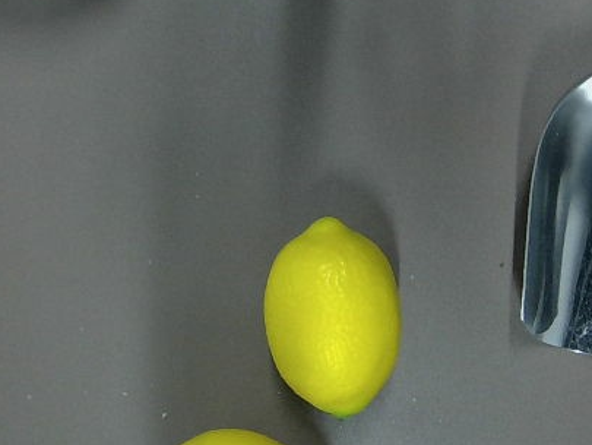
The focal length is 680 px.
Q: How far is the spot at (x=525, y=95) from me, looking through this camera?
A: 342 mm
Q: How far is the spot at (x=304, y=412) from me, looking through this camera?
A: 364 mm
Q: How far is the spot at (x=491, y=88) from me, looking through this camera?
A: 343 mm
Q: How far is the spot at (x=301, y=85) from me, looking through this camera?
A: 353 mm
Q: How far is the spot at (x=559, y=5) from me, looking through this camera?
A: 336 mm
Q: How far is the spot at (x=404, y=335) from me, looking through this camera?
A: 356 mm
